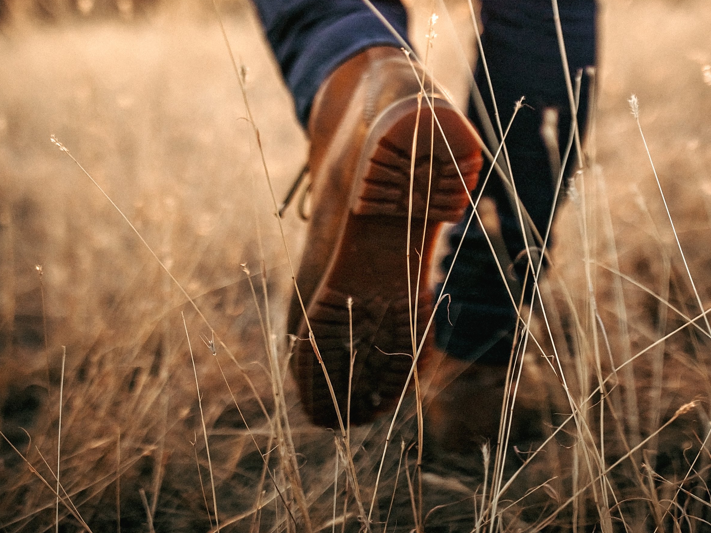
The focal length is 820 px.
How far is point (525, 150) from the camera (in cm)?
69.8
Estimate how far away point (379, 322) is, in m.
0.610
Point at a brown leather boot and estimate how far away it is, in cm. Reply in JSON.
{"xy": [373, 231], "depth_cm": 58.9}
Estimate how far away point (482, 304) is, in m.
0.730
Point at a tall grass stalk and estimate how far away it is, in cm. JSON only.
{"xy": [282, 238], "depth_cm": 55.0}
